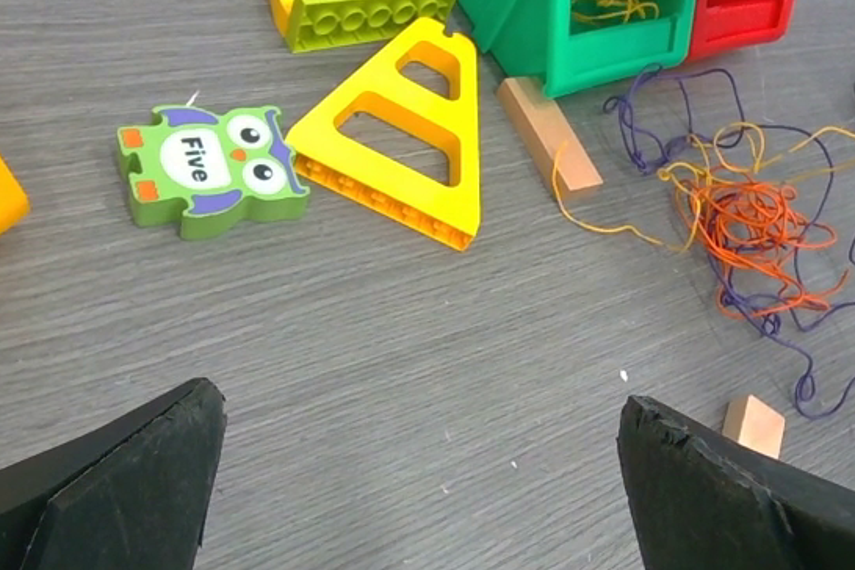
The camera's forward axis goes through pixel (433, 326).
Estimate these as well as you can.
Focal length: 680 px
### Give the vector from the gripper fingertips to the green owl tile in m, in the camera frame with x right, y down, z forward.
(-0.089, -0.085, 0.124)

